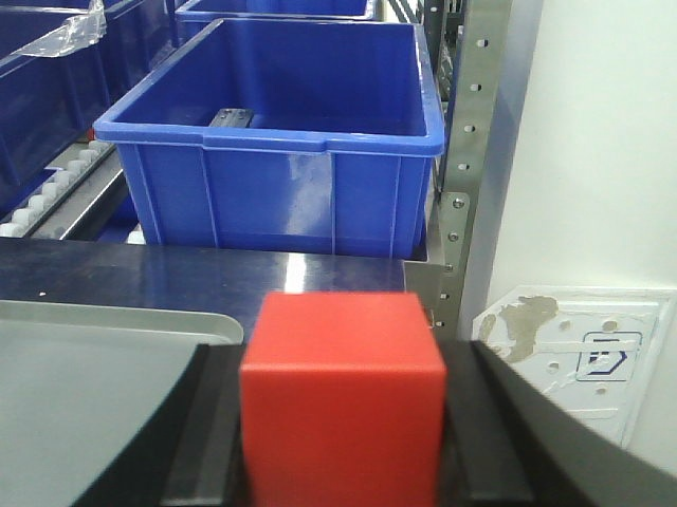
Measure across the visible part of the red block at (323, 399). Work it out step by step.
Actual span: about 3.2 cm
Opposite edges: (240, 399), (444, 399)
Span in the image = 444 - 240 = 204 px
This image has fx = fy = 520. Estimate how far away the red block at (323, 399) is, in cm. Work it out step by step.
Depth = focal length * actual span / span in the image = 520 * 3.2 / 204 = 8.2 cm
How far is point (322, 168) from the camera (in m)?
0.531
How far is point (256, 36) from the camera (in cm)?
88.7
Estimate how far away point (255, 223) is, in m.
0.580
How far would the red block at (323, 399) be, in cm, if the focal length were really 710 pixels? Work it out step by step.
Depth = focal length * actual span / span in the image = 710 * 3.2 / 204 = 11.1 cm
